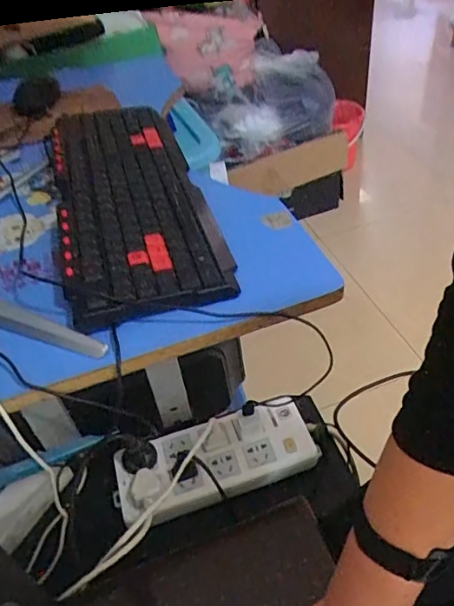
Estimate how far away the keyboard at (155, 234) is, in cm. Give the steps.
Opposite edges: (107, 110), (158, 313)
Real size ≈ 23.5 cm
Apparent size = √((158 - 107)² + (313 - 110)²) = 209 px
Focal length ≈ 520 px
Depth = focal length · real size / apparent size = 520 · 23.5 / 209 = 58.5 cm
